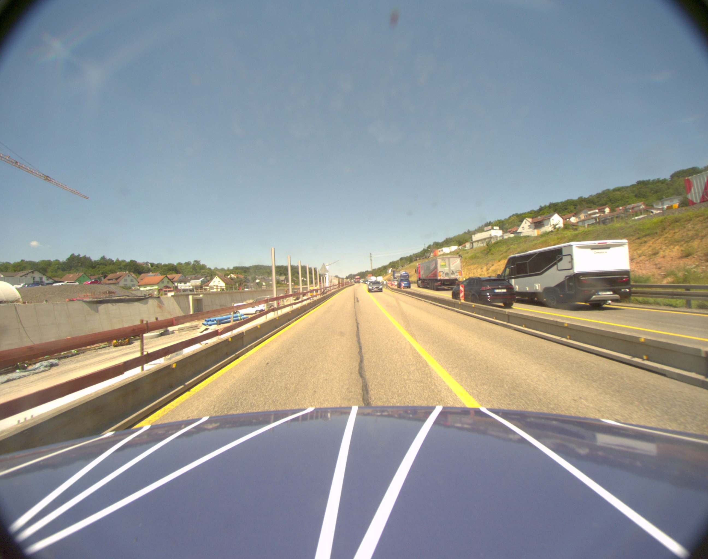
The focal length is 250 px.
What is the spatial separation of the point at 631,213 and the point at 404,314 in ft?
114

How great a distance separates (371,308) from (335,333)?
20.6ft

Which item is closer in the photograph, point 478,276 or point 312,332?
point 312,332

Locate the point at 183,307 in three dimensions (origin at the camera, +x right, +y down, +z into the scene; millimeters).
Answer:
(-27329, 3982, 39640)

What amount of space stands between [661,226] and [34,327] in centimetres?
4923

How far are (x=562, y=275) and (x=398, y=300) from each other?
34.0 ft

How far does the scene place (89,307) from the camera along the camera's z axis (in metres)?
25.9

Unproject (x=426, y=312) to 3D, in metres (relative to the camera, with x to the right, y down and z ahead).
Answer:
(3.44, 1.44, 12.05)

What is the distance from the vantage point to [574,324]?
7.97 meters

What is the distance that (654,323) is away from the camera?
304 inches

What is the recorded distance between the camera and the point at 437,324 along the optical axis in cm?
888

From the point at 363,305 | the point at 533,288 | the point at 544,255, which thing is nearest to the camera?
the point at 544,255

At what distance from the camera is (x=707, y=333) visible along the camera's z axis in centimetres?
632

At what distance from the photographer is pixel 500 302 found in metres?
10.0

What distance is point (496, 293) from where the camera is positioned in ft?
33.2

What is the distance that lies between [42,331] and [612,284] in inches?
1527

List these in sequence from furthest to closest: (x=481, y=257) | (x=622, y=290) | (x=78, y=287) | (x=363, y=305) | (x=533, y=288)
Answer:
1. (x=78, y=287)
2. (x=481, y=257)
3. (x=363, y=305)
4. (x=533, y=288)
5. (x=622, y=290)

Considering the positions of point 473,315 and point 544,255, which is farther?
point 544,255

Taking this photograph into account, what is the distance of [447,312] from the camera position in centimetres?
1173

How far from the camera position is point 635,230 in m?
18.9

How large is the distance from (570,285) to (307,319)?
426 inches

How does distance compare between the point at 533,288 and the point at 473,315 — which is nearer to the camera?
the point at 473,315

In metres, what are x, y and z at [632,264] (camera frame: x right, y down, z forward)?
(9.97, -0.65, 8.95)
